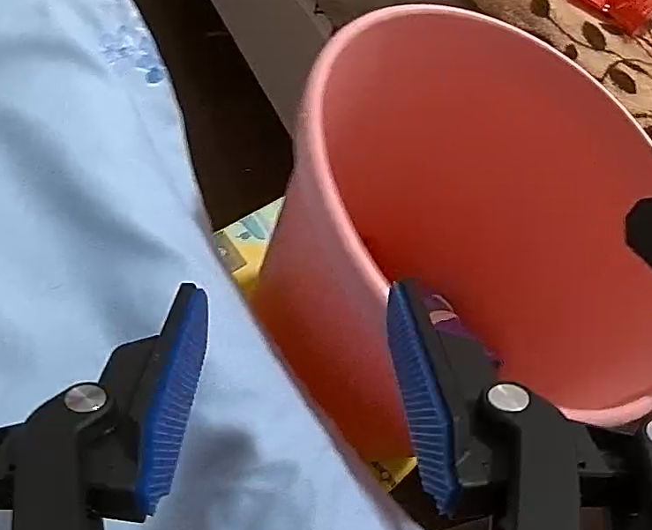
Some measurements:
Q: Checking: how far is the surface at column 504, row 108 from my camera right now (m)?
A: 0.302 m
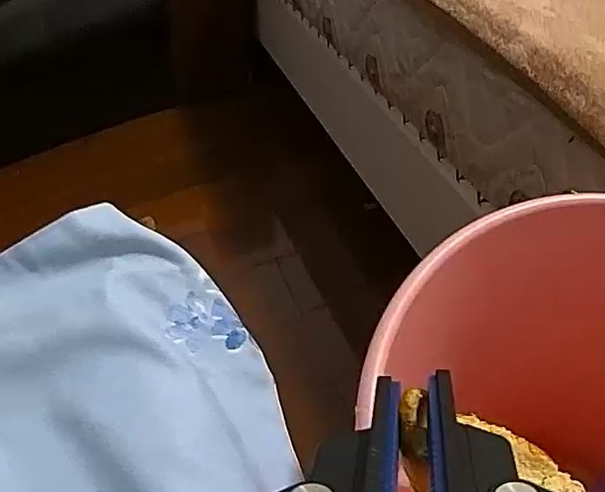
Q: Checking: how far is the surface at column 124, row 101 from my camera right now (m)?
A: 1.175 m
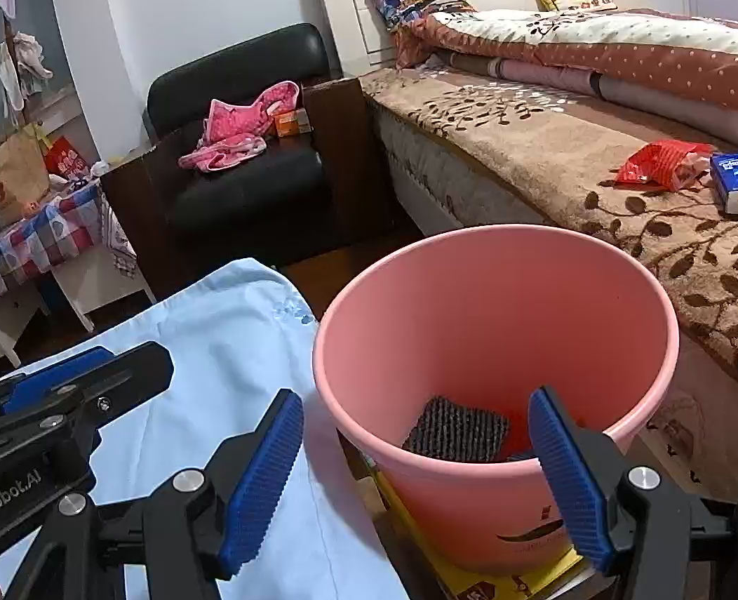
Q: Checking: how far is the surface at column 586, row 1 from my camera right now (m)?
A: 1.454 m
